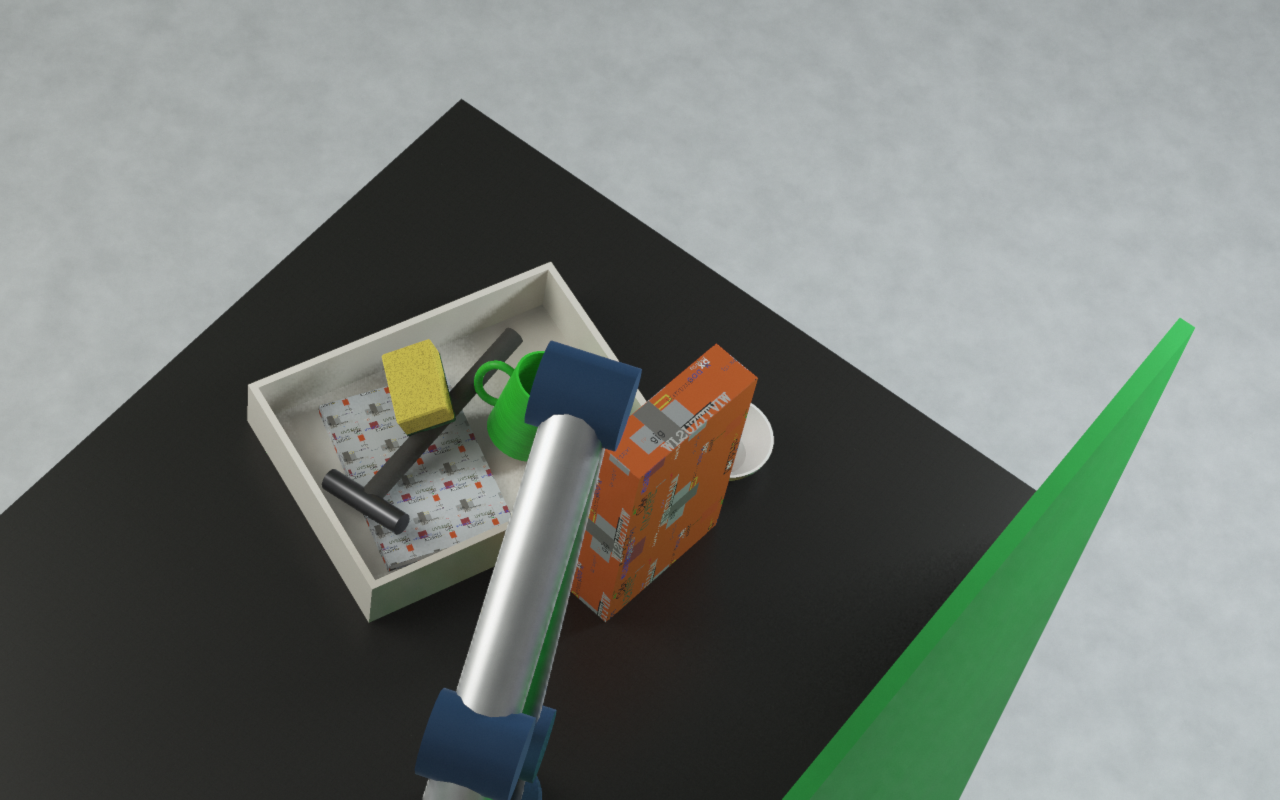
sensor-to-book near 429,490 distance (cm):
323
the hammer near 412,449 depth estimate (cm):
322
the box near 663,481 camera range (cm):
300
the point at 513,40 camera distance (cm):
472
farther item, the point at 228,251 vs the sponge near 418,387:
point at 228,251
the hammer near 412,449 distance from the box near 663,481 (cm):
36
